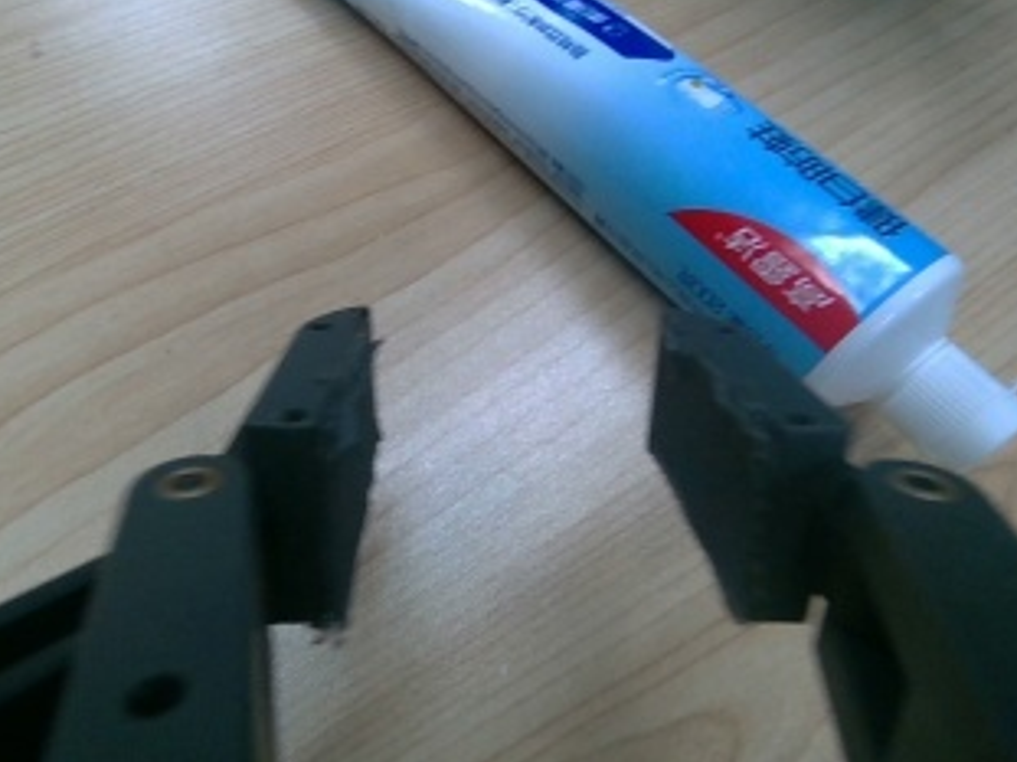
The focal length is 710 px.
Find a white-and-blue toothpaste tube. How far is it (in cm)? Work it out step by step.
Location: (773, 246)
Endpoints: (634, 264), (751, 106)
Size in pixels = √((751 − 634)² + (264 − 106)²) = 197 px
Actual size ≈ 3.6 cm
Depth = focal length × actual size ÷ size in pixels = 710 × 3.6 ÷ 197 = 13.0 cm
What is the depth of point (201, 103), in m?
0.17
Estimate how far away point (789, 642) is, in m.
0.13
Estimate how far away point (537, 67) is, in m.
0.15
